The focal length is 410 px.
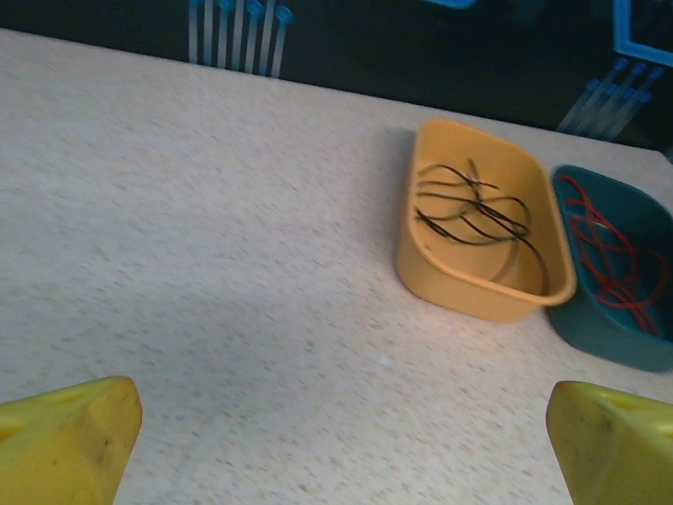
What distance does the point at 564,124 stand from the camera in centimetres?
70.6

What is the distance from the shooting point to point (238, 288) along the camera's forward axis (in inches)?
13.82

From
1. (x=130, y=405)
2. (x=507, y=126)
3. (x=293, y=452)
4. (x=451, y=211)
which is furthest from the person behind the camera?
(x=507, y=126)

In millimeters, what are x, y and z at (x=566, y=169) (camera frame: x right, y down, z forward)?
(282, -100, 498)

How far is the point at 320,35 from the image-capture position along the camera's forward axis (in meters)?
0.54

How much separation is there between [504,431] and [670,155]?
2.468 feet

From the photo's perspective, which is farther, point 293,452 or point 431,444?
point 431,444

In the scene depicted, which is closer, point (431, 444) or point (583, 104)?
point (431, 444)

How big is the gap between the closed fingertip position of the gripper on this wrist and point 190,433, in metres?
0.22

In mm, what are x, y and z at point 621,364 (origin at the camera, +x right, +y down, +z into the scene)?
(284, 112, 403)

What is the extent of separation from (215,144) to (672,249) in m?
0.54

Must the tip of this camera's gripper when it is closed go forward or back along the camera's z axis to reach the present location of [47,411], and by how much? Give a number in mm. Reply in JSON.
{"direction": "back", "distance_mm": 20}

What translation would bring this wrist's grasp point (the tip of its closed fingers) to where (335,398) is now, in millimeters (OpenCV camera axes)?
(-2, 78, 220)

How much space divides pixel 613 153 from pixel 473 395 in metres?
0.60

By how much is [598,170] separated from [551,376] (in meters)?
0.43

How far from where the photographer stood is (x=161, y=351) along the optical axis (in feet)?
0.99

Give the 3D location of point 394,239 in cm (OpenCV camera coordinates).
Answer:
(6.2, -1.3, 43.8)

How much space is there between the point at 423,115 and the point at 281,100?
0.22m

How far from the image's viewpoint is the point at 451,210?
486 mm

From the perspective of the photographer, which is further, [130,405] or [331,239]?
[331,239]

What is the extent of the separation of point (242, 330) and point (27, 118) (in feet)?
1.05

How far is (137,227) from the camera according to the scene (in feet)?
1.19

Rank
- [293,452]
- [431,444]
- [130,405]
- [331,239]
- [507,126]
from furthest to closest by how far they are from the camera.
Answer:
1. [507,126]
2. [331,239]
3. [431,444]
4. [293,452]
5. [130,405]

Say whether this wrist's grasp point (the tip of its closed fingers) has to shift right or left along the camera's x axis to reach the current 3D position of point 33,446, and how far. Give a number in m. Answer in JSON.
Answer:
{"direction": "left", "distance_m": 0.049}

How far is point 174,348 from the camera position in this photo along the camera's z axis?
0.999 feet

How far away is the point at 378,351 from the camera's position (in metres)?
0.35

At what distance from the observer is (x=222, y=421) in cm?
28.2
